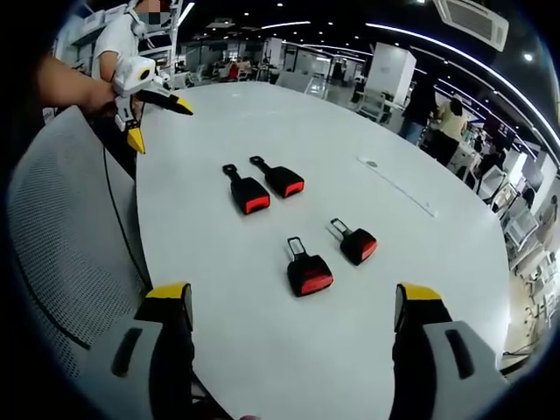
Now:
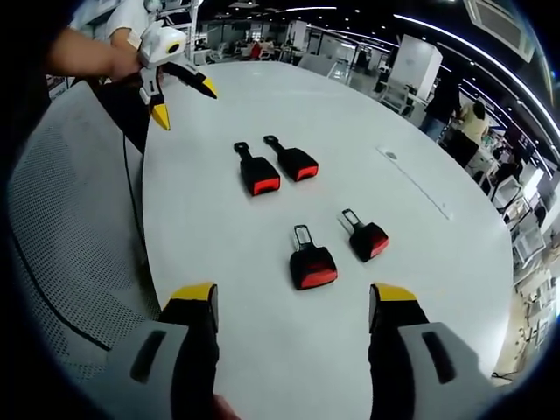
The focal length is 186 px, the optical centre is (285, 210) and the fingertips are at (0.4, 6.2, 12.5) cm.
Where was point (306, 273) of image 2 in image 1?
[303, 281]
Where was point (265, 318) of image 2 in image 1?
[268, 326]
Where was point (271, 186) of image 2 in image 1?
[262, 204]
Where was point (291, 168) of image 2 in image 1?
[279, 185]
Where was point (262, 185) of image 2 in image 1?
[253, 203]
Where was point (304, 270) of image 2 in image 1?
[302, 278]
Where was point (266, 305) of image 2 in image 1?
[268, 314]
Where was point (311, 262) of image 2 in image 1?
[307, 269]
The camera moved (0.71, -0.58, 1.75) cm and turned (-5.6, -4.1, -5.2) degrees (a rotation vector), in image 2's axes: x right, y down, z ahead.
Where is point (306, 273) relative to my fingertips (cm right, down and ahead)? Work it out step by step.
In image 1: (303, 281)
Lens distortion: too large to triangulate
Depth by eye ≈ 21.0 cm
Right of the camera ≈ 2.5 cm
Down from the camera ≈ 7.5 cm
From the fingertips = (right, down, depth) - fingertips = (2.5, 7.5, 21.0) - (0.4, 6.2, 12.5) = (2.1, 1.3, 8.5) cm
Between the fingers? no
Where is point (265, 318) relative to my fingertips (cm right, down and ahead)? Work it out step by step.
In image 1: (268, 326)
Lens distortion: too large to triangulate
Depth by eye ≈ 19.1 cm
Right of the camera ≈ -2.3 cm
Down from the camera ≈ 12.7 cm
From the fingertips = (right, down, depth) - fingertips = (-2.3, 12.7, 19.1) - (0.4, 6.2, 12.5) = (-2.7, 6.5, 6.6) cm
Between the fingers? no
